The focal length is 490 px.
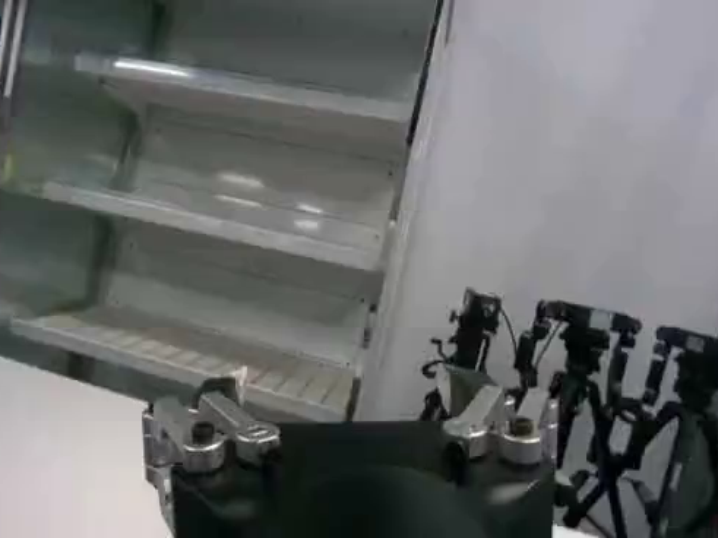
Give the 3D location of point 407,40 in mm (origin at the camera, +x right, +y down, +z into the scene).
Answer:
(144, -693, 1485)

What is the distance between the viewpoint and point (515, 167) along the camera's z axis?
159.3cm

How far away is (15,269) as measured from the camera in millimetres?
1210

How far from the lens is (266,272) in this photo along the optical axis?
150.2cm

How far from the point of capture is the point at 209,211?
1540mm

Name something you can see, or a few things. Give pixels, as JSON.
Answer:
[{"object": "metal shelving", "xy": [228, 221]}]

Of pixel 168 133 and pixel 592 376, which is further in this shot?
pixel 168 133

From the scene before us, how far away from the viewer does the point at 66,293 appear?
1415 millimetres

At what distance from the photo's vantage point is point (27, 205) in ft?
3.96

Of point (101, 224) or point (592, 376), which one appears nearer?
point (592, 376)

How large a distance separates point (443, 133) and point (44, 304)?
1324mm

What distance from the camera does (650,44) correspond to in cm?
155.3

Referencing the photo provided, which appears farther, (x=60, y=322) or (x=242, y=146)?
(x=242, y=146)

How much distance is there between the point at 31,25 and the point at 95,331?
2.504ft

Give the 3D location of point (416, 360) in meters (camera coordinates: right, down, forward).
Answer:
(0.182, 0.296, 1.576)

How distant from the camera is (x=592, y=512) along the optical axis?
1.36 metres

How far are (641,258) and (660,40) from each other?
675 millimetres

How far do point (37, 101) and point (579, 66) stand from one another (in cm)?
157.4
